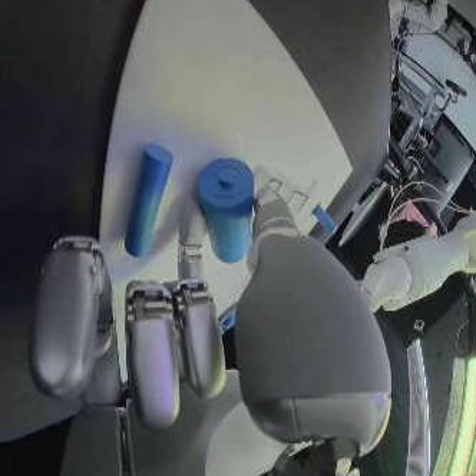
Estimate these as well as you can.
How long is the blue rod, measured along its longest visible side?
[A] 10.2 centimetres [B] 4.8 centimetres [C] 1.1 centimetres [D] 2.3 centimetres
B
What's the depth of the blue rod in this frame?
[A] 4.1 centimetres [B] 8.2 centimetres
B
